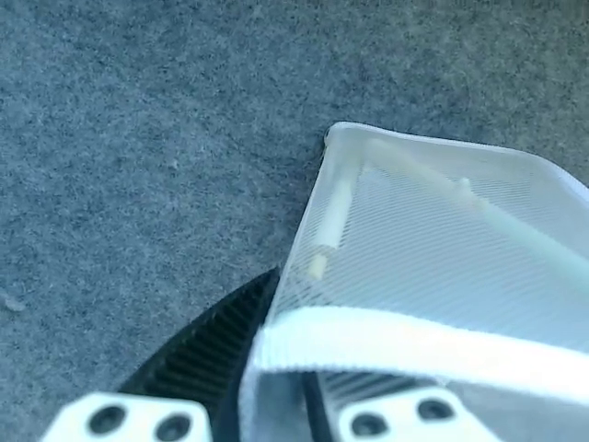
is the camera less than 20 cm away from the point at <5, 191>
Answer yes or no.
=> no
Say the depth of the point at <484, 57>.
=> 27 cm
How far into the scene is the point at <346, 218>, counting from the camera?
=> 24 cm
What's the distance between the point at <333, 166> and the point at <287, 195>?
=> 4 cm
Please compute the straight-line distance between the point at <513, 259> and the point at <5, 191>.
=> 30 cm
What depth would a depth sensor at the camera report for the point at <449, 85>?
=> 26 cm
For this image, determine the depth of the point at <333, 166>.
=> 24 cm
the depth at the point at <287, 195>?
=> 26 cm
